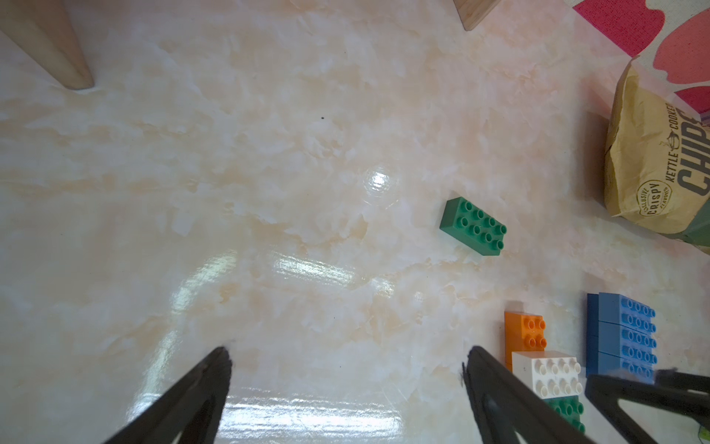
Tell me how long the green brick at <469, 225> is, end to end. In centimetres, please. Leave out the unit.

6.9

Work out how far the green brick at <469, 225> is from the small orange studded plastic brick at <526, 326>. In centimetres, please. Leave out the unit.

11.0

